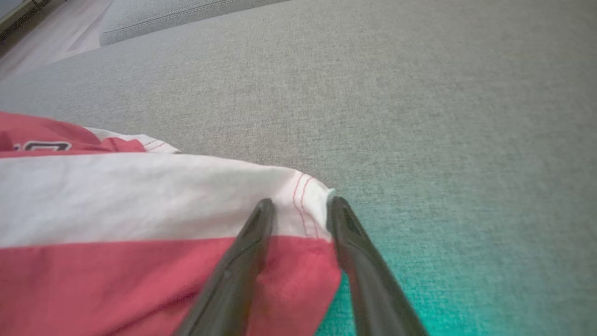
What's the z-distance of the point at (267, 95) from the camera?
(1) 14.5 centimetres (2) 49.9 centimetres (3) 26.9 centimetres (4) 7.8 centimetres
(1) 14.5 centimetres
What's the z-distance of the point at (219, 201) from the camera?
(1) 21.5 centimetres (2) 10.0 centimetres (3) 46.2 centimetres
(2) 10.0 centimetres
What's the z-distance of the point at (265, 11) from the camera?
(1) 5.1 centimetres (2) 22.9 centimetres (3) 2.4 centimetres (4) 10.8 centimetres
(2) 22.9 centimetres
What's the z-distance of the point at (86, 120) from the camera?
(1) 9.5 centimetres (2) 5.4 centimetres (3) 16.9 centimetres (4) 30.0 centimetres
(3) 16.9 centimetres
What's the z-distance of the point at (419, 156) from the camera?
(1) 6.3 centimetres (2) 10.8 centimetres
(2) 10.8 centimetres
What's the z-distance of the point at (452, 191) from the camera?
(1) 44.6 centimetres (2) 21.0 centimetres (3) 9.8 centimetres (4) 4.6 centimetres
(3) 9.8 centimetres
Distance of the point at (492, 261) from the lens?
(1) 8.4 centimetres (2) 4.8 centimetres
(1) 8.4 centimetres
